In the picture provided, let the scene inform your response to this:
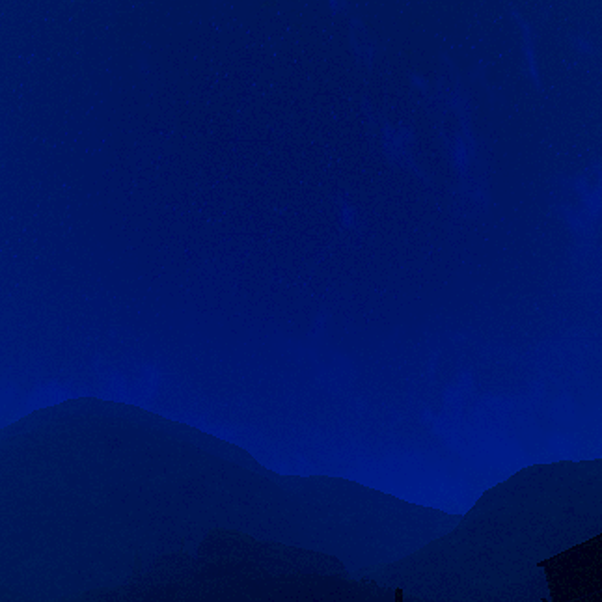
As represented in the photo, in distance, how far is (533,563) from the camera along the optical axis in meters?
59.3

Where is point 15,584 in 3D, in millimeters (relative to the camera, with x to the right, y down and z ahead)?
(-35613, 35503, 74003)

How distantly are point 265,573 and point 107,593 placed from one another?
15.2 m

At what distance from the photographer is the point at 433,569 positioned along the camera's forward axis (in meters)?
69.4

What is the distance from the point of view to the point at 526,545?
6227cm

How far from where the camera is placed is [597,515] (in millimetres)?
60247

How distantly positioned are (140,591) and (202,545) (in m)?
9.32

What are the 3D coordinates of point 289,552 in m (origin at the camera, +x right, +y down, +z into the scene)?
(-1.22, 28.81, 67.36)

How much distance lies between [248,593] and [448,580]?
25686 mm

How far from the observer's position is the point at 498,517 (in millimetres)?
69600

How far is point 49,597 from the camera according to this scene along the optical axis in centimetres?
7149

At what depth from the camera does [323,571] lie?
214 ft

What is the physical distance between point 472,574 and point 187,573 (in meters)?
30.4

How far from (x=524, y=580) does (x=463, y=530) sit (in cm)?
1516

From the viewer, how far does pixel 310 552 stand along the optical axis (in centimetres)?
6881

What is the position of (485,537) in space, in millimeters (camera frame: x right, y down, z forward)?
(21328, 27329, 67698)

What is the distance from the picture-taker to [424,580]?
68.4m

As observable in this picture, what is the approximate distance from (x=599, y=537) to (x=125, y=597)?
43937 mm

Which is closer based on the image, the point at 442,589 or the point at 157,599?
the point at 157,599
